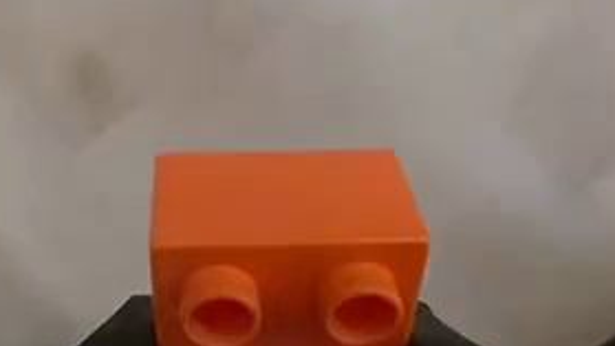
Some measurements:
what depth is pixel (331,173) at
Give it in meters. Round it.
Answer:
0.09 m
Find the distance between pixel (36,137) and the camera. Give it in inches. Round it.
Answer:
10 in
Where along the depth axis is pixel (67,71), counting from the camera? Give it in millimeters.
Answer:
255 mm
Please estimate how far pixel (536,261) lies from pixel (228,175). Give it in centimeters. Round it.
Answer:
23 cm
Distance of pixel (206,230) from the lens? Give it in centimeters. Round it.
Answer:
8 cm
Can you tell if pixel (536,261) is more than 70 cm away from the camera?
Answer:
no
